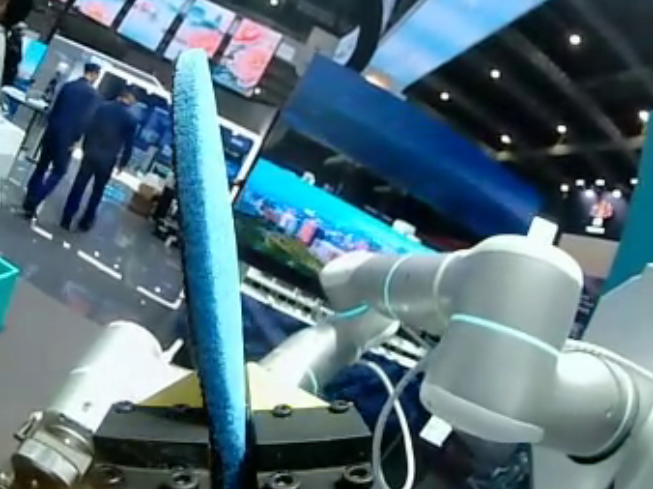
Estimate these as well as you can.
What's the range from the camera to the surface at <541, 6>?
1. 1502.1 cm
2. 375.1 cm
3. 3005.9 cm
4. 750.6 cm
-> 2
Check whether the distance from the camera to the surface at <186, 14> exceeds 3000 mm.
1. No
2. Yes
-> 2
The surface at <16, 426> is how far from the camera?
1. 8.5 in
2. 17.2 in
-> 2
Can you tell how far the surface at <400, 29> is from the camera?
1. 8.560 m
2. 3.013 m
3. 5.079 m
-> 3
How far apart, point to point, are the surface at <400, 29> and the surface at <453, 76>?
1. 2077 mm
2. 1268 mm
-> 2
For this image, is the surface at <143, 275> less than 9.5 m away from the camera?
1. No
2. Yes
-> 2
